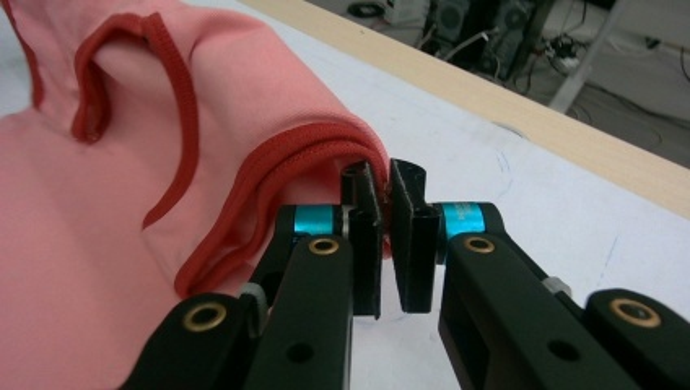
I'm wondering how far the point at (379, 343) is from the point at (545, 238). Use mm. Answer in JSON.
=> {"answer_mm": 127}
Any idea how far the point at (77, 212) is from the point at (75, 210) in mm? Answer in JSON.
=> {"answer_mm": 2}
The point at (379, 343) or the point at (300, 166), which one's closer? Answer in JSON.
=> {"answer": "point at (300, 166)"}
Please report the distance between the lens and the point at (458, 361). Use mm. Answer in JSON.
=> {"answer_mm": 72}
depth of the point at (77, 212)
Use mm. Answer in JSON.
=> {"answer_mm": 220}
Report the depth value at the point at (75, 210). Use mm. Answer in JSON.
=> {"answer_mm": 220}
